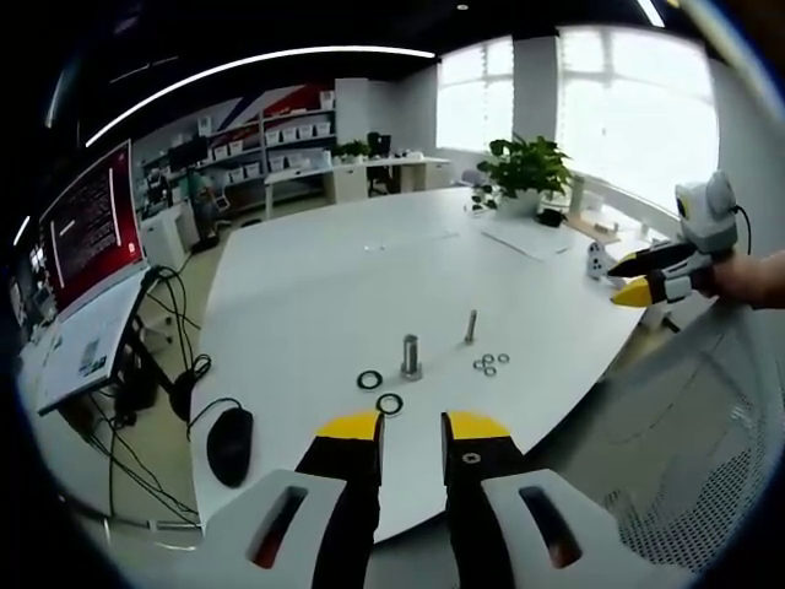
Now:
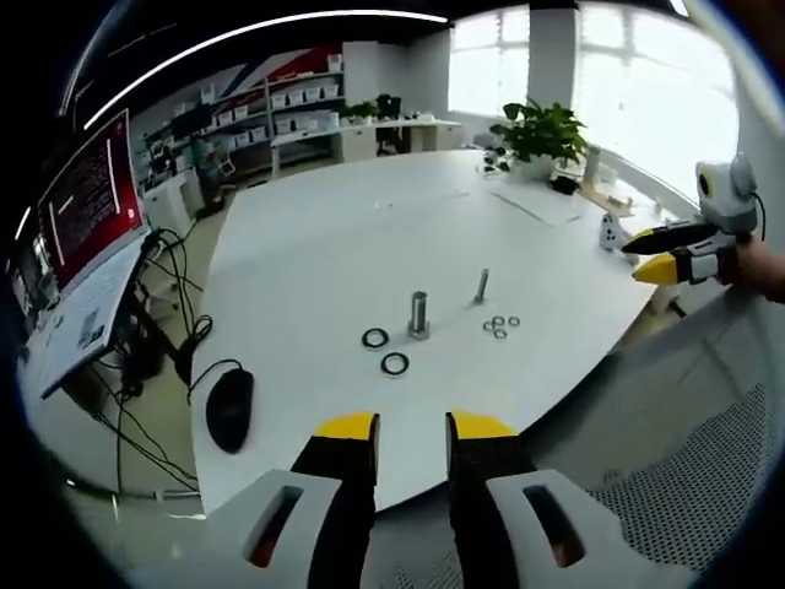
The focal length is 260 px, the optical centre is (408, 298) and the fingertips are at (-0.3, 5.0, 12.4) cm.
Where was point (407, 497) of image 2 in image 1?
[407, 527]
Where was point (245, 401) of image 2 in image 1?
[245, 439]
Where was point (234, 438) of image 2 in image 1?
[235, 474]
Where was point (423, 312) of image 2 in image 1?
[415, 354]
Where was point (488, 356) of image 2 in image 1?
[479, 392]
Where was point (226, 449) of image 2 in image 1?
[227, 484]
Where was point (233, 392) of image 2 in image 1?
[233, 429]
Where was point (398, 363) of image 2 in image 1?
[392, 403]
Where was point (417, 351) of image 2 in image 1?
[411, 391]
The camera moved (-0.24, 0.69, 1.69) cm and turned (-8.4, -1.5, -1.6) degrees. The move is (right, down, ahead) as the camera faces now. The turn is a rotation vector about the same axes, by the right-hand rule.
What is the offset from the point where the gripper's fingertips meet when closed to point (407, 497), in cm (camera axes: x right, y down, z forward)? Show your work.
In image 1: (407, 527)
Lens distortion: too large to triangulate
Depth ≈ 20.0 cm
Right of the camera ≈ -0.1 cm
Down from the camera ≈ 19.5 cm
Offset = (right, down, depth) − fingertips = (-0.1, 19.5, 20.0) − (-0.3, 5.0, 12.4) = (0.2, 14.5, 7.6) cm
Would closing now pinch that exact spot? no
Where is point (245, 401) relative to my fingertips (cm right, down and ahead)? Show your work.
In image 1: (245, 439)
Lens distortion: too large to triangulate
Depth ≈ 25.4 cm
Right of the camera ≈ -20.0 cm
Down from the camera ≈ 12.7 cm
Offset = (right, down, depth) − fingertips = (-20.0, 12.7, 25.4) − (-0.3, 5.0, 12.4) = (-19.7, 7.7, 13.0) cm
Would closing now pinch that exact spot? no
